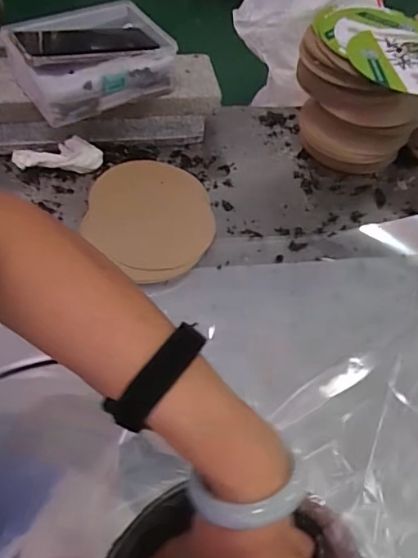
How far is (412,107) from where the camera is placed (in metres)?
0.636

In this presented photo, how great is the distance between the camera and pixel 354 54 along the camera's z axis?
23.15 inches

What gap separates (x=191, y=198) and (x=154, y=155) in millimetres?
108

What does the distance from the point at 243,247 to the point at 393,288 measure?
0.183 meters

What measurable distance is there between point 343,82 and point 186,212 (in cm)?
25.2

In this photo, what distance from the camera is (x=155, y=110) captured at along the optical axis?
2.133 feet

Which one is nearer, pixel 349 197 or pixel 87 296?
pixel 87 296

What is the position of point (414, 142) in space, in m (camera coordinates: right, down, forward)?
(0.303, -0.202, 0.727)

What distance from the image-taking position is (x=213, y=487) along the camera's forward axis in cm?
28.7

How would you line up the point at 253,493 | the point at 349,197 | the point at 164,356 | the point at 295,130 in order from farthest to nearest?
the point at 295,130
the point at 349,197
the point at 164,356
the point at 253,493

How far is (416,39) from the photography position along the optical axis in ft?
2.035

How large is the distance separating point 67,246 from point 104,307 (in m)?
0.047

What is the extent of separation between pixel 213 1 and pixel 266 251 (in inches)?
78.30

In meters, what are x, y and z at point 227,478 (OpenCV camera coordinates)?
(0.011, 0.112, 0.284)

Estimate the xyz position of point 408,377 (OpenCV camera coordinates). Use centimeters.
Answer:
(21.8, 10.7, 54.3)

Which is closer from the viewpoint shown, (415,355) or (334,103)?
(415,355)

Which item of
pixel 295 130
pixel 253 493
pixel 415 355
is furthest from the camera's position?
pixel 295 130

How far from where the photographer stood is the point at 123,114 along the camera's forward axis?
64.5cm

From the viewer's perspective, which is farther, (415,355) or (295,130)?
(295,130)

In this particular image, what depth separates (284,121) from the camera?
2.478ft

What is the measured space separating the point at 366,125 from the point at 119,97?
0.323 metres

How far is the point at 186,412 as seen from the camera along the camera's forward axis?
0.293m

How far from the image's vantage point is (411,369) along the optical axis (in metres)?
0.546
